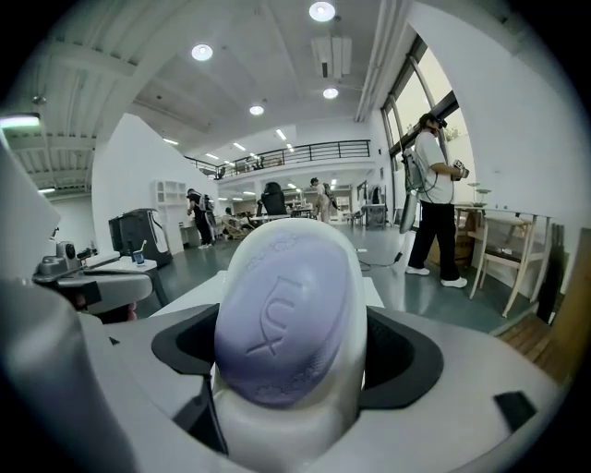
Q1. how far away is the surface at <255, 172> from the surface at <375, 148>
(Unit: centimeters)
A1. Straight line: 506.3 centimeters.

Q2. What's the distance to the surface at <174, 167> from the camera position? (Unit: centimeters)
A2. Maybe 294.3 centimeters.

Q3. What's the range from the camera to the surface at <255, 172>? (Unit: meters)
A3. About 5.796 meters from the camera.

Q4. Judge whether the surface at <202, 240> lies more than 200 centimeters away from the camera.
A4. Yes.

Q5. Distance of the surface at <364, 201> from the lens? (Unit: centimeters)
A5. The depth is 507.1 centimeters.

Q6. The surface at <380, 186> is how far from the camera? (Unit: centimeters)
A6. That's 440.5 centimeters.

